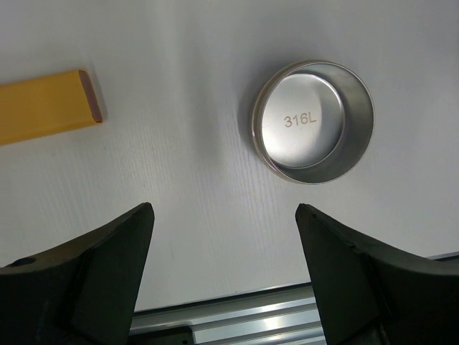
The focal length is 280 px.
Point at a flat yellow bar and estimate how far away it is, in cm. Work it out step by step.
Pixel: (43, 107)
Opposite edges: (40, 77), (52, 134)
Apparent size = √((52 − 40)² + (134 − 77)²) = 58 px
True size ≈ 5.1 cm
Distance from the camera = focal length × true size ÷ apparent size = 280 × 5.1 ÷ 58 = 24.6 cm
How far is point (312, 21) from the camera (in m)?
0.281
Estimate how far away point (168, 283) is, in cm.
33.0
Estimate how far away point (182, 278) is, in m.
0.330
